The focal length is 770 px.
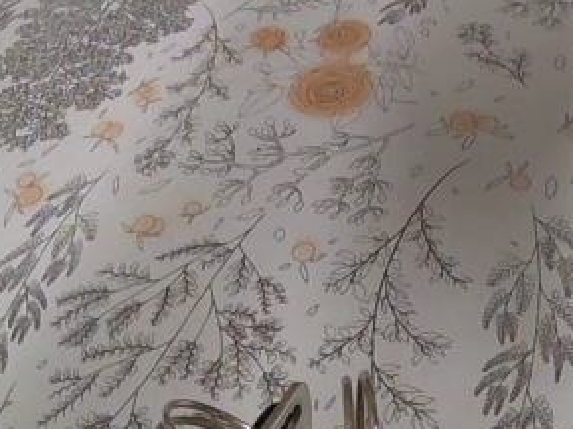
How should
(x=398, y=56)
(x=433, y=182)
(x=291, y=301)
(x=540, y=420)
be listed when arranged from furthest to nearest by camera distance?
(x=398, y=56)
(x=433, y=182)
(x=291, y=301)
(x=540, y=420)

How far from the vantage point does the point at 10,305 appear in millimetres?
304

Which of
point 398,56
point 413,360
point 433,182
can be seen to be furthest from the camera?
point 398,56

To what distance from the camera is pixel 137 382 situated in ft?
0.885

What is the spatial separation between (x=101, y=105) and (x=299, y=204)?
0.126 metres

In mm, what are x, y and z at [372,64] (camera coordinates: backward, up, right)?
(-367, 72, 42)

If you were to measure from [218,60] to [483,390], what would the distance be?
22.0 cm

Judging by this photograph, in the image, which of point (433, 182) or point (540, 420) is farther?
point (433, 182)

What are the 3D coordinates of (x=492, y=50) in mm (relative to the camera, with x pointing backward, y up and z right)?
(-359, 78, 98)

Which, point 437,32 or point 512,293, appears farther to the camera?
point 437,32

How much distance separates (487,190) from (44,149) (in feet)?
0.665

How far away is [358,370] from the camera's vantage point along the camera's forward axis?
256 mm

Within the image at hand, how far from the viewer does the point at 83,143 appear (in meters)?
0.363

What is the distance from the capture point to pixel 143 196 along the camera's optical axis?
332 millimetres

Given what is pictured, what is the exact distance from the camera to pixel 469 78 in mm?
348

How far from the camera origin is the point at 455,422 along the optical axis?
0.237 m

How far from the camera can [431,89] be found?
0.346 m

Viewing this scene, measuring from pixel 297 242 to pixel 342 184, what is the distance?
34 millimetres

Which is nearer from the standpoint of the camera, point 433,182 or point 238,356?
point 238,356

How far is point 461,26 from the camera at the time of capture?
375mm

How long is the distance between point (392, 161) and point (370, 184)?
0.016 m

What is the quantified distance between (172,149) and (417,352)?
15.3 centimetres

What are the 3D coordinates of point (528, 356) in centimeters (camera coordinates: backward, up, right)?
(-24.8, -4.7, 8.0)
